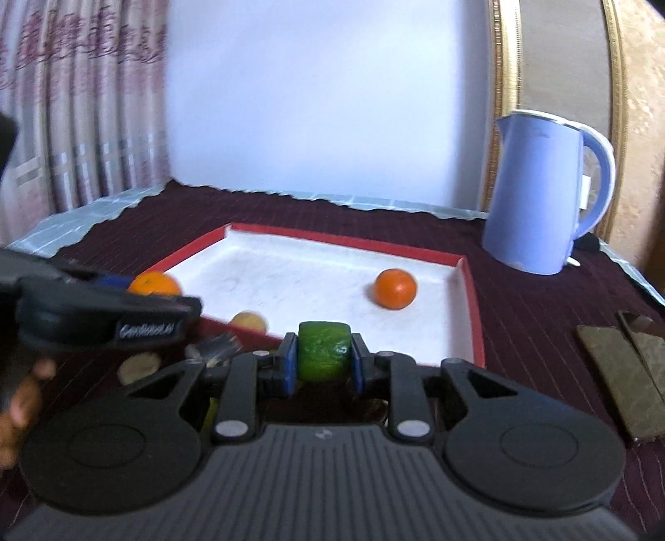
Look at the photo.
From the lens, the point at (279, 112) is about 0.905 meters away.
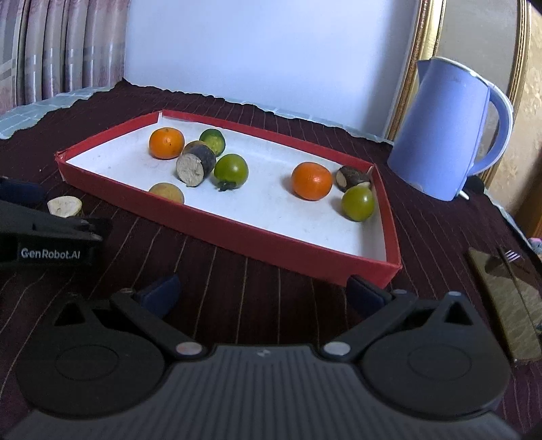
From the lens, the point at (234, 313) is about 0.139 meters away.
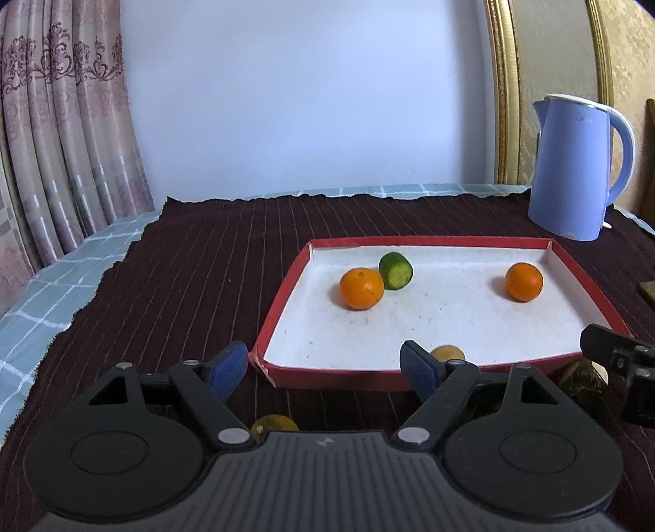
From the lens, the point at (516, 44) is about 0.491 meters away.
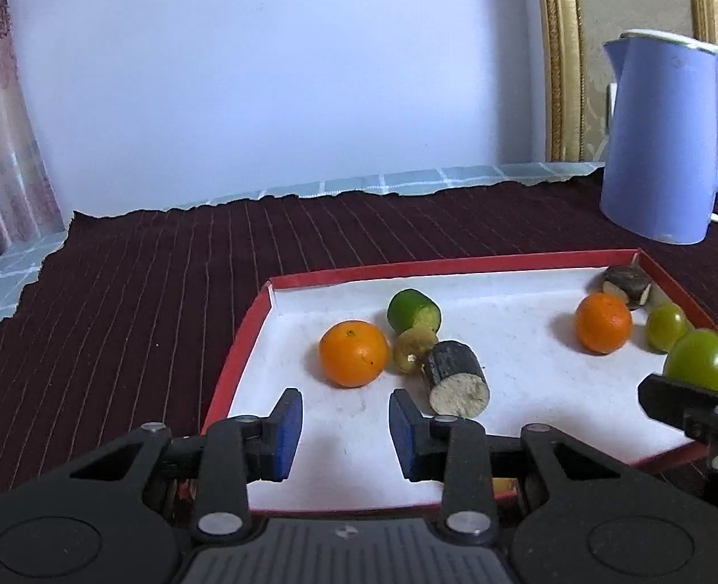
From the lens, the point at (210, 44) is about 0.712 meters away.
